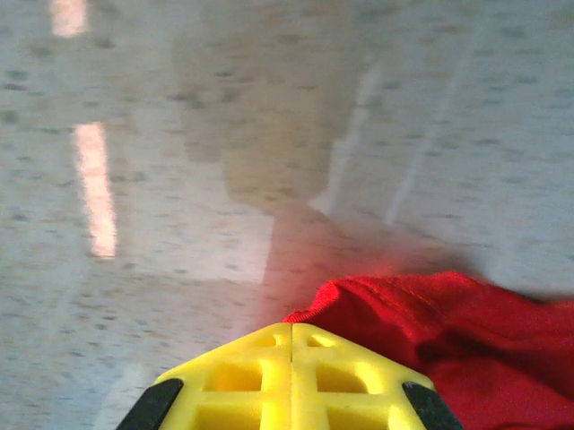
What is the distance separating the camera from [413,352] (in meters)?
0.117

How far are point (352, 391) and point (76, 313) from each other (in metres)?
0.111

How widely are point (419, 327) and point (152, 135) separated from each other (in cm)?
10.2

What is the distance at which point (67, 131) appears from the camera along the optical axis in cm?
9.0

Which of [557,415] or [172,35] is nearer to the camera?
[172,35]

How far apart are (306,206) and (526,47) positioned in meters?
0.069

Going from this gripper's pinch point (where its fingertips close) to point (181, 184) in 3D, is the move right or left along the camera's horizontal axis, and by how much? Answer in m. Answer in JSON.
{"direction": "left", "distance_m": 0.032}

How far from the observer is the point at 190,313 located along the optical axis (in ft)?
0.441

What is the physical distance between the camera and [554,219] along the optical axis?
115mm

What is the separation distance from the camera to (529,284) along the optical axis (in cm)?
13.4

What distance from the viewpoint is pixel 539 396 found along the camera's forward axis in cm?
12.3

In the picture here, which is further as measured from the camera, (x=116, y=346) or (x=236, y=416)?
(x=116, y=346)

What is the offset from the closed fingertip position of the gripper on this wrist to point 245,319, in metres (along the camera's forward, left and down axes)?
(0.044, 0.018, 0.007)

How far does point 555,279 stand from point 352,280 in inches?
3.20

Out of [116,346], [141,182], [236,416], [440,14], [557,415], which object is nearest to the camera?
[236,416]

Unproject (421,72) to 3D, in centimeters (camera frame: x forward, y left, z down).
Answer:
(8.6, -3.3, -3.5)

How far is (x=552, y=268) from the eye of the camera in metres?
0.129

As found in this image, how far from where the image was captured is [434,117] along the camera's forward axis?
0.304 feet

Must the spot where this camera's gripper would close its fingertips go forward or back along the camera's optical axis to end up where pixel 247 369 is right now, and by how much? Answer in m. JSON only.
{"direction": "back", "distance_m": 0.023}

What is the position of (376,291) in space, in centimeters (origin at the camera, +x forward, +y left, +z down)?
(11.8, -3.0, 2.6)

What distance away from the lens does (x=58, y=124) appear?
3.51 inches

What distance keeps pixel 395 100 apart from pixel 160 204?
73 millimetres

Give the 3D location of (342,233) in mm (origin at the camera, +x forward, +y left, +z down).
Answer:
(114, -18, 6)

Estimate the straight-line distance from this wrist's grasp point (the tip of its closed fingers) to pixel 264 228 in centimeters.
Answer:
3.6

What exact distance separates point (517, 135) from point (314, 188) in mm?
58

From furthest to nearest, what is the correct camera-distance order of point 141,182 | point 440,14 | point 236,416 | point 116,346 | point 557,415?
1. point 116,346
2. point 557,415
3. point 141,182
4. point 440,14
5. point 236,416
